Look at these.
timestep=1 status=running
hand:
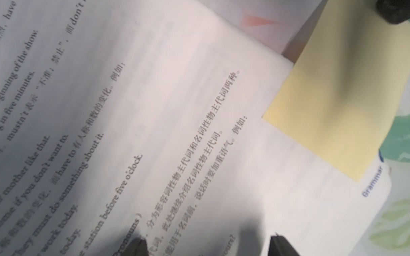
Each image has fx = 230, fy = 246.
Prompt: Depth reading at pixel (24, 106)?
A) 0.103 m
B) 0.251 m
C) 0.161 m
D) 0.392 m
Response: A

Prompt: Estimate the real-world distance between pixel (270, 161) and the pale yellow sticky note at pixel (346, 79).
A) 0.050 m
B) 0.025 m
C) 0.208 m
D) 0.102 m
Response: A

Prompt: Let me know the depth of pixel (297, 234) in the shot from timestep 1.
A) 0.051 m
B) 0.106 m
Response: B

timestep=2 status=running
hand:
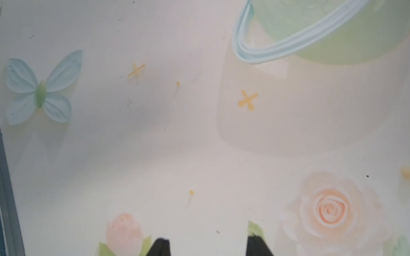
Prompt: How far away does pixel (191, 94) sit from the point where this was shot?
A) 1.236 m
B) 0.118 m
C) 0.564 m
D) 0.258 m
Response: D

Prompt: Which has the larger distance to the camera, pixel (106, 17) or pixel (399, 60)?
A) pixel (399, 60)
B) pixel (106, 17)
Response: B

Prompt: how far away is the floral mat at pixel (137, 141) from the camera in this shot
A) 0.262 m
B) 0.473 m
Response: A

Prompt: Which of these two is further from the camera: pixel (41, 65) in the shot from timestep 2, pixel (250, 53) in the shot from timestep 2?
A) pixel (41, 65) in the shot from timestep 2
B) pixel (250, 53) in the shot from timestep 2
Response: A

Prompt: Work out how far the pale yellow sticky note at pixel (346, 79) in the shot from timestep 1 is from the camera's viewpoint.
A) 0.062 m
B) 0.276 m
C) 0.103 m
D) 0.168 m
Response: C

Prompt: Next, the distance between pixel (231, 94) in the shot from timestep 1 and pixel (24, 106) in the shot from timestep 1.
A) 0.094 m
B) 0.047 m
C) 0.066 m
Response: A

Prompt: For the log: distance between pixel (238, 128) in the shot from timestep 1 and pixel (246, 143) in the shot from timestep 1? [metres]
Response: 0.008 m.

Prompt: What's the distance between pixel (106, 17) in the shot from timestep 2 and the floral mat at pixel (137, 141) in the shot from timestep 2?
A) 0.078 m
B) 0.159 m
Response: B

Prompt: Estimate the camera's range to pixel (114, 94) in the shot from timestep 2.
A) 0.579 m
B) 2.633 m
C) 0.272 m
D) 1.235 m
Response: C

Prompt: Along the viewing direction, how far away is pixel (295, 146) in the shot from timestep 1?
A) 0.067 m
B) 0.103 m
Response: B

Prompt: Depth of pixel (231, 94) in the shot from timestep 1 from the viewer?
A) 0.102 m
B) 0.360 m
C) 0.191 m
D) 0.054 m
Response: A

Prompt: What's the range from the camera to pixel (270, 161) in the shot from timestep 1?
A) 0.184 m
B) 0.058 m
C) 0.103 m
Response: C

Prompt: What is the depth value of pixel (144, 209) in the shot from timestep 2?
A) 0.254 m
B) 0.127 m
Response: A

